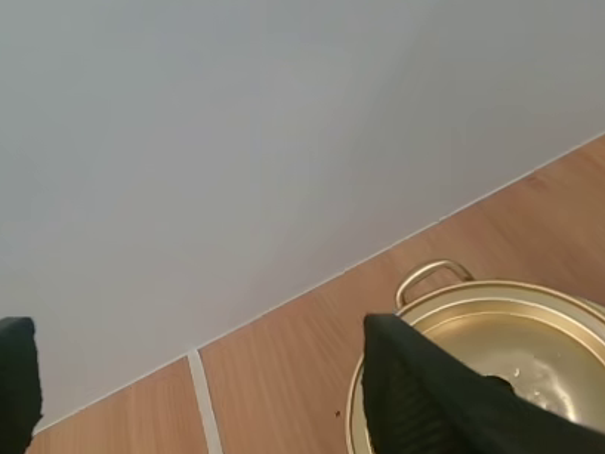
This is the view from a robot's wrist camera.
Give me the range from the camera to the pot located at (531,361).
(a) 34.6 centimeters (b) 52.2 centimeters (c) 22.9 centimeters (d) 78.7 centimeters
a

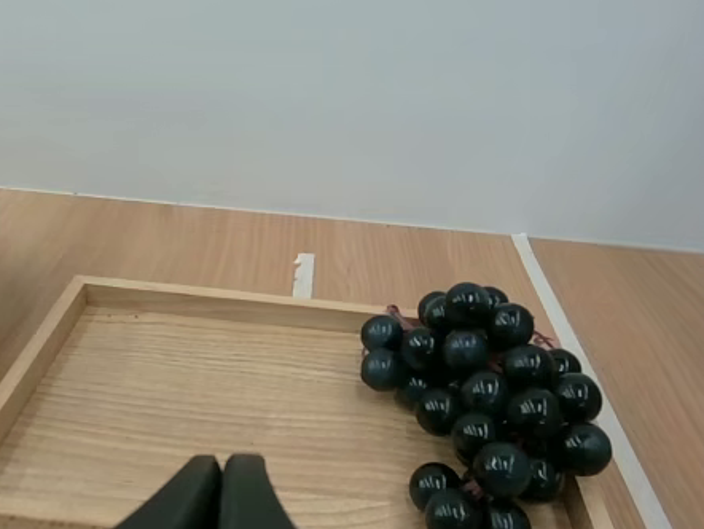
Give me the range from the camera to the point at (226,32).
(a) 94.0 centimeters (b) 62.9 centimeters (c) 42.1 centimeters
c

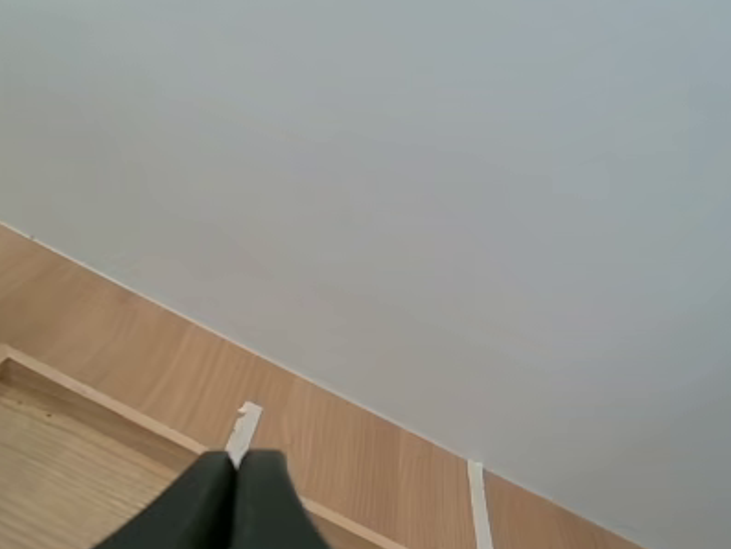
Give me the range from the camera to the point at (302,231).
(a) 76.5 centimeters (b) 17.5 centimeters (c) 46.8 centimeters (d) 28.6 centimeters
c

